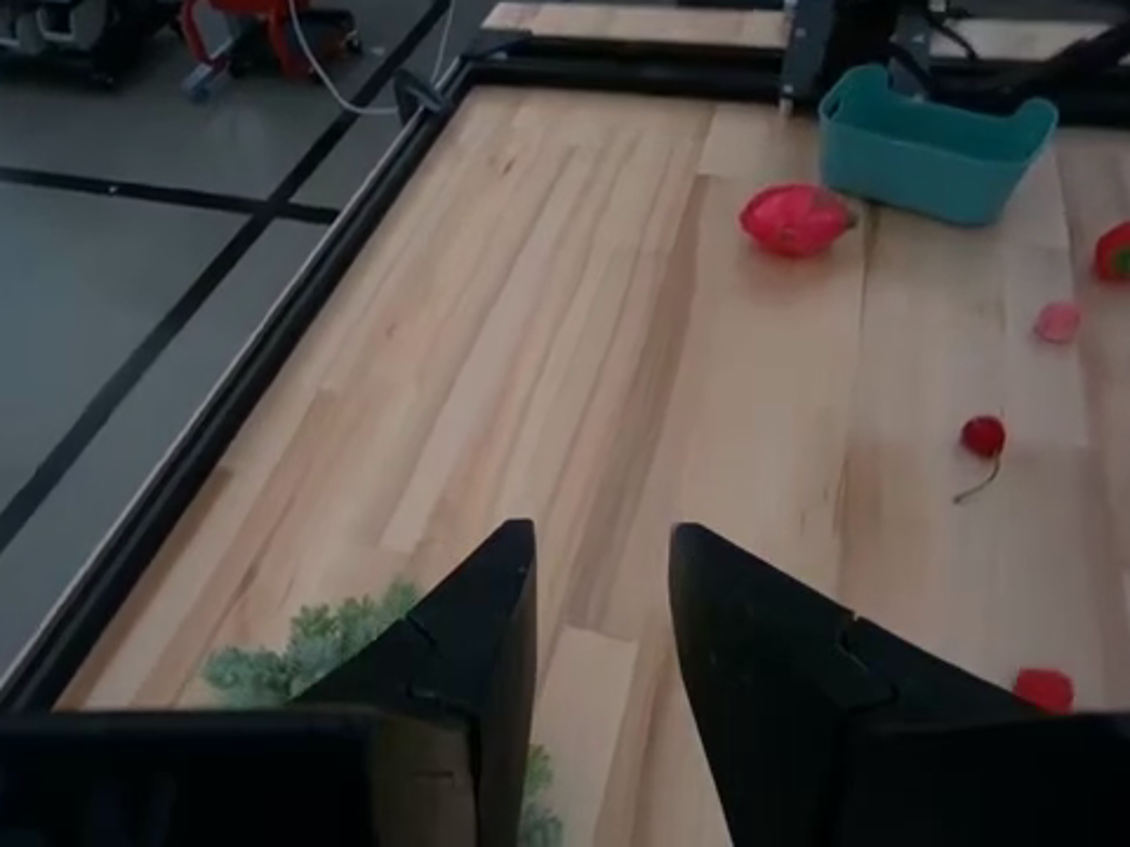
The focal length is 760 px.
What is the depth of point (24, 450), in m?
1.691
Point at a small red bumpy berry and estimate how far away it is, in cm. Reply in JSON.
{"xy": [985, 436], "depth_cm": 44.4}
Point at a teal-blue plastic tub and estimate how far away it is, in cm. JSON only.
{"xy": [928, 156], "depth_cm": 53.6}
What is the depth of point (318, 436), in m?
0.507
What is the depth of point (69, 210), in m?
2.310
